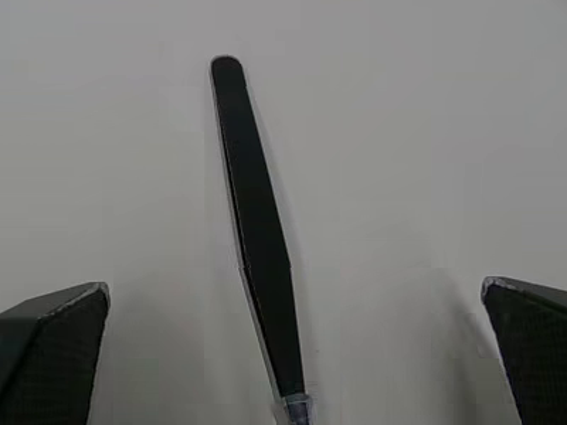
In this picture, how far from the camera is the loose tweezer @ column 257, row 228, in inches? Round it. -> 4 in
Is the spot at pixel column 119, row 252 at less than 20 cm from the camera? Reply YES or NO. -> YES
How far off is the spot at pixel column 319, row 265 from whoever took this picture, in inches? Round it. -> 4 in
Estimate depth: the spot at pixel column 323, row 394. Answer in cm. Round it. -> 10 cm
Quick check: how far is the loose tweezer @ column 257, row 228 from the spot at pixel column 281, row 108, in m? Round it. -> 0.04 m
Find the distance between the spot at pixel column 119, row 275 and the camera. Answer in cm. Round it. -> 11 cm
